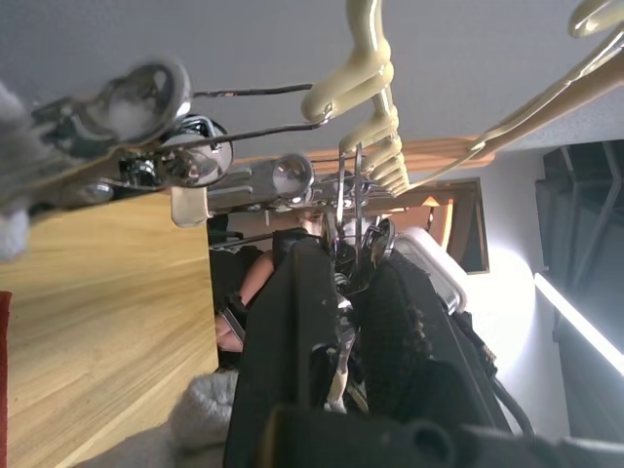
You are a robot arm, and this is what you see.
Input: Using depth, how far is the surface at [142, 384] from the surface at [332, 254] (inches)?
Output: about 15.5 inches
Input: If you stretched a string from the surface at [38, 304] straight to the surface at [245, 423], how long would it be (inches)?
Output: about 12.9 inches
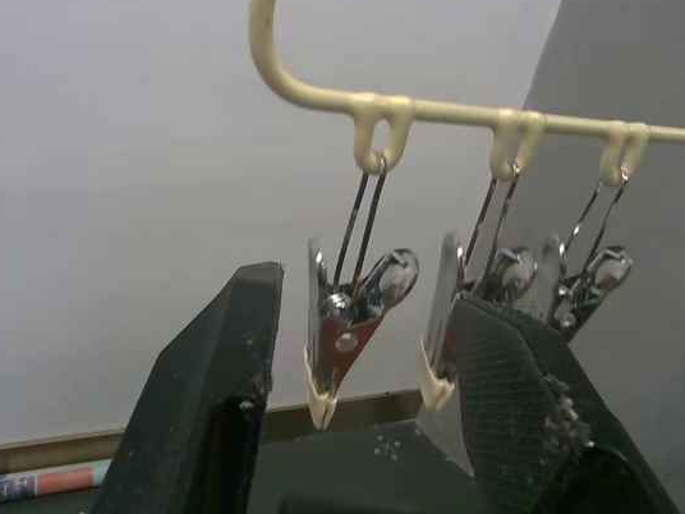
Input: Using depth, how far is the surface at [495, 472] from the surface at [542, 81] (inches)?
Output: about 31.8 inches
Input: If you stretched a string from the surface at [263, 284] straight to the surface at [129, 74], how long would it be (inches)?
Output: about 19.3 inches
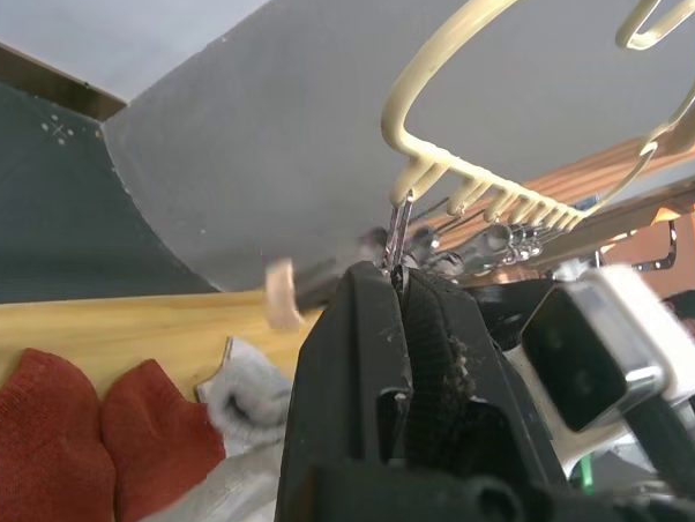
Input: Using depth, how far is the surface at [337, 289] from the surface at [109, 329] (inches)?
Output: about 12.4 inches
Input: If you stretched a string from the surface at [292, 478] straight to the surface at [447, 312], how long would it be (inches)?
Output: about 1.4 inches
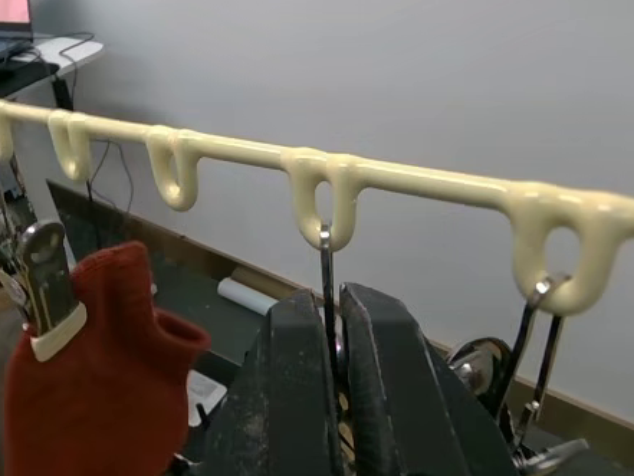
Input: Using depth, how far is the surface at [59, 55] from the surface at [587, 299] (inches)?
Output: about 45.7 inches
Input: If you stretched a string from the surface at [424, 364] straight to the surface at [381, 376], how long would it be (inches)?
Output: about 0.3 inches
